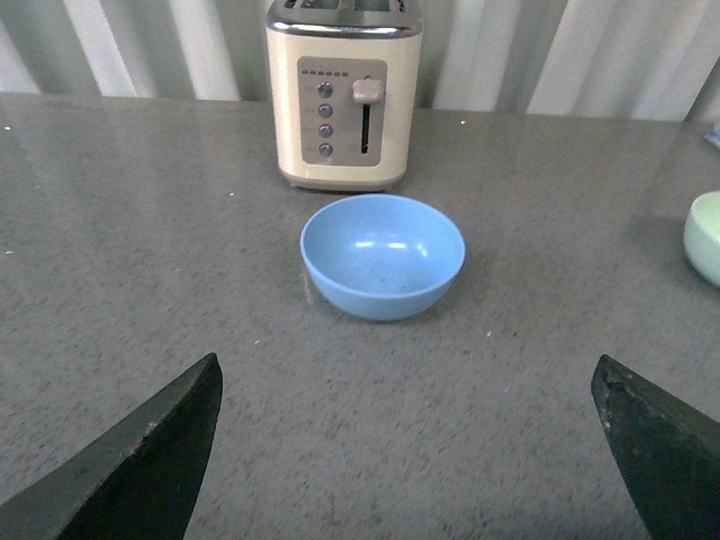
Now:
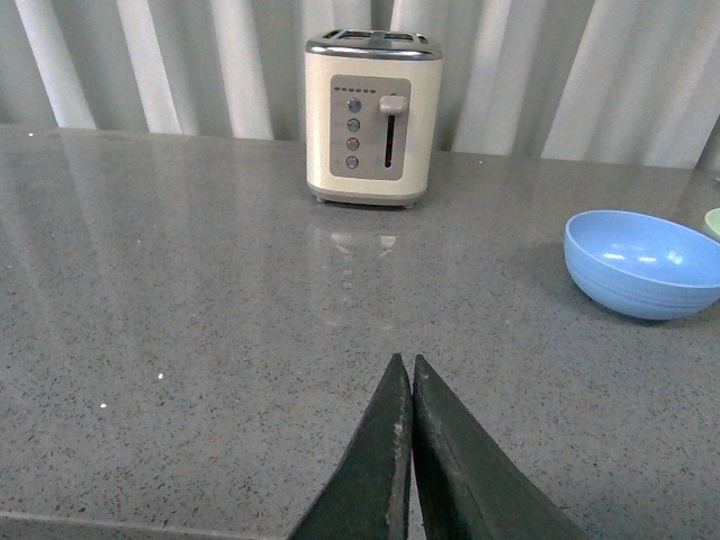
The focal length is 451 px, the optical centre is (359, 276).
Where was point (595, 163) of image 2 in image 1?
[582, 118]
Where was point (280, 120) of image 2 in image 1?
[246, 78]
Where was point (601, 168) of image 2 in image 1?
[588, 124]
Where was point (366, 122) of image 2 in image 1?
[339, 107]
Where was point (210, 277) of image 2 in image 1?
[184, 293]
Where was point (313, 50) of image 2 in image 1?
[276, 26]
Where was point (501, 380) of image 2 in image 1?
[482, 408]
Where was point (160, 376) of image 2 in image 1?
hidden
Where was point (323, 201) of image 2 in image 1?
[297, 187]
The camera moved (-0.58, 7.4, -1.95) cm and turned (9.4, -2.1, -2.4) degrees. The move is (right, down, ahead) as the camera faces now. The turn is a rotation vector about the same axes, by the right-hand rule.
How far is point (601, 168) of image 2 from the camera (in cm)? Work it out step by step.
Match in image 1: (588, 124)
Lens distortion: small
With the camera's turn undone = (588, 124) rotated by (-9.4, 2.1, 2.4) degrees = (604, 210)
Parallax in y = 210 - 168 = 42 px
Pixels from centre = 210 - 276 = -66 px
Depth = (focal length * move down - pixels from centre * move ahead) / parallax = (451 * 7.4 - (-66) * (-1.95)) / 42 = (3337.4 - 128.7) / 42 = 3208.7 / 42 = 76.4 cm
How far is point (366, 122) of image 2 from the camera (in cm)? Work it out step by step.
Match in image 1: (339, 107)
Lens distortion: small
With the camera's turn undone = (339, 107) rotated by (-9.4, 2.1, 2.4) degrees = (361, 187)
Parallax in y = 187 - 122 = 65 px
Pixels from centre = 187 - 276 = -89 px
Depth = (focal length * move down - pixels from centre * move ahead) / parallax = (451 * 7.4 - (-89) * (-1.95)) / 65 = (3337.4 - 173.55) / 65 = 3163.85 / 65 = 48.7 cm
